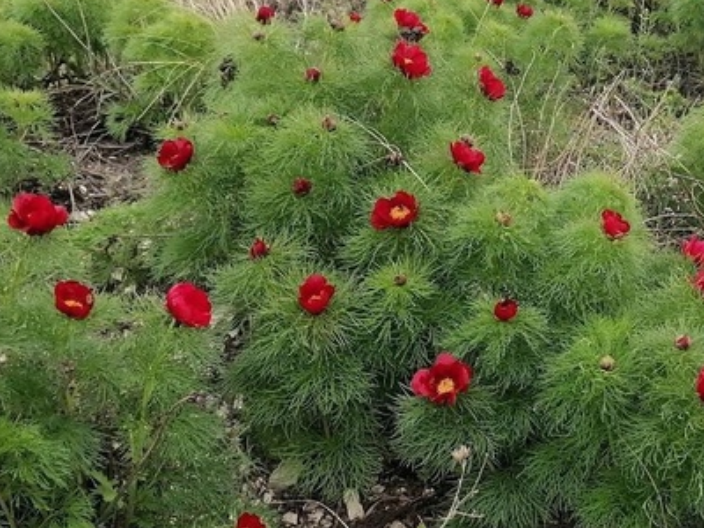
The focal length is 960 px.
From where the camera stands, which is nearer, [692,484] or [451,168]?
[692,484]

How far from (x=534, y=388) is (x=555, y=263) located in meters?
0.28

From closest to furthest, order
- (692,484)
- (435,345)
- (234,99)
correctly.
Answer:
(692,484) → (435,345) → (234,99)

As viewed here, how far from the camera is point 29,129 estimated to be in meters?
3.41

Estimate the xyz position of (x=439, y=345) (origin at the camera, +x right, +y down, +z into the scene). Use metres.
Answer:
(0.20, 0.18, 2.14)

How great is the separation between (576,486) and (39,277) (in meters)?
1.20

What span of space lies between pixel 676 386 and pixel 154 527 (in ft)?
3.65

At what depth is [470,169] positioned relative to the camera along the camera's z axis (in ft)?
7.47

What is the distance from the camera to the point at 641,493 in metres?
1.94

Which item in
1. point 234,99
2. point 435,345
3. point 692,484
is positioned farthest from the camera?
point 234,99

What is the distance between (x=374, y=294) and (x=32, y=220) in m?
0.75

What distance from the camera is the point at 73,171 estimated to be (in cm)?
351

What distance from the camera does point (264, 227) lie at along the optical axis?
238 centimetres

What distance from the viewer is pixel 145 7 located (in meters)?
3.72

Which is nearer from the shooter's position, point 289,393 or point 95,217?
point 289,393

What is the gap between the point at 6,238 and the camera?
2.13 meters

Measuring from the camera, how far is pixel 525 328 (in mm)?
2037

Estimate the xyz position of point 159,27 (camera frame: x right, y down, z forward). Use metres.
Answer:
(-0.68, -0.84, 3.48)

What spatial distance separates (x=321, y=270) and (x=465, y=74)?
836 mm

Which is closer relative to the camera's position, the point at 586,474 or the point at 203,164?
the point at 586,474

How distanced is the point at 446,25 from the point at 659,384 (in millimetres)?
1744

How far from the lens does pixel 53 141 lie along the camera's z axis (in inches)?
144

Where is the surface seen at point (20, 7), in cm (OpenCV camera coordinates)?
(-124, -96, 371)
